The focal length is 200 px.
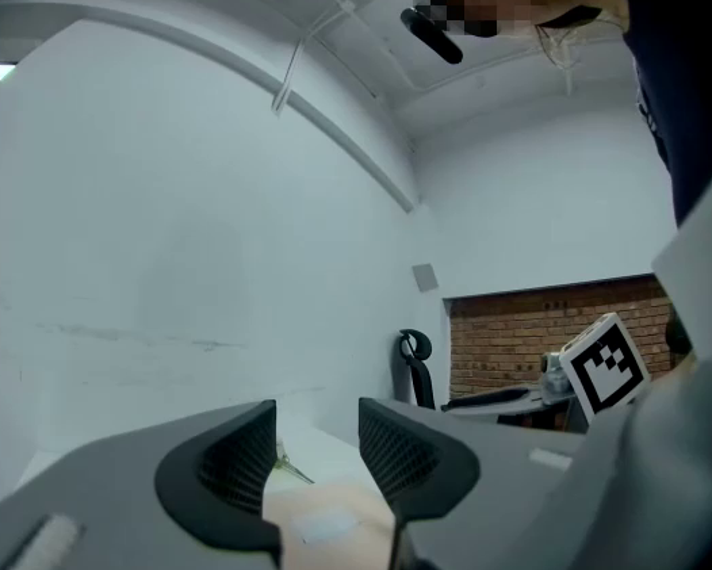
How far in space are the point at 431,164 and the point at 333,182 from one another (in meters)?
1.442

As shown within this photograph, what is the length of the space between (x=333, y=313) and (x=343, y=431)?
50.9cm

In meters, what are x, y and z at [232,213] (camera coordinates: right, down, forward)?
(-0.351, -0.216, 0.513)

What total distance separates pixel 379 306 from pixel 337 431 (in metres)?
0.633

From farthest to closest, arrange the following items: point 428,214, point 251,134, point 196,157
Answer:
point 428,214 → point 251,134 → point 196,157

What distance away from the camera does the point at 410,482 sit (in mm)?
67

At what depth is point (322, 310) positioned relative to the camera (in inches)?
29.41

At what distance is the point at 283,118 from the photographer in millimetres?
729

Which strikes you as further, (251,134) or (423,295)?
(423,295)

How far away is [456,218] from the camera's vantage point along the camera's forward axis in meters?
1.610

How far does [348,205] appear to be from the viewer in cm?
99.2

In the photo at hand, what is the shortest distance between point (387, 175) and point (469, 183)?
0.816 meters

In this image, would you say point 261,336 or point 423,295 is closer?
point 261,336

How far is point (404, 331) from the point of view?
3.585 ft

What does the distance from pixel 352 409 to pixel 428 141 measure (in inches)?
97.76

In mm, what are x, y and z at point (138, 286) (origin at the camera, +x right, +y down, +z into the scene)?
(-470, -7, 299)

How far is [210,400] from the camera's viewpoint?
1.260 feet

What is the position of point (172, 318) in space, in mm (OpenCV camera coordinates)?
(-417, 72, 352)

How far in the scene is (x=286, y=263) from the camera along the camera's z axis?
2.113 ft

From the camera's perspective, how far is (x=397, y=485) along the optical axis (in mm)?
74

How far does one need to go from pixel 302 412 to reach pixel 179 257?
60.8 centimetres

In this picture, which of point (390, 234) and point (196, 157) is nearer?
point (196, 157)

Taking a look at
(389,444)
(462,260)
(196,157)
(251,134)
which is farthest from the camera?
(462,260)
